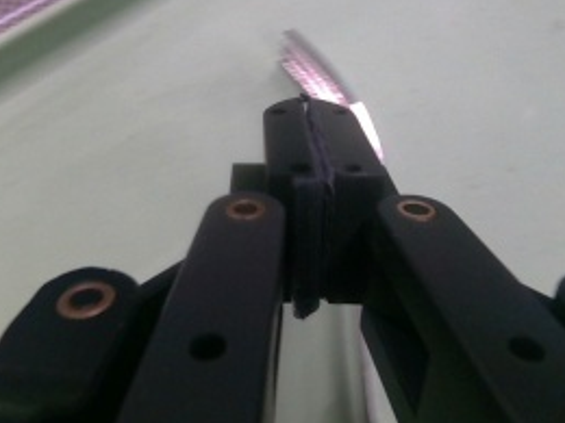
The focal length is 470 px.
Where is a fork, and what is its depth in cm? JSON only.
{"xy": [322, 81], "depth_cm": 13.6}
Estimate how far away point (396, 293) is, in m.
0.07
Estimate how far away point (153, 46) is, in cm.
12.6
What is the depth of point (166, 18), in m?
0.13
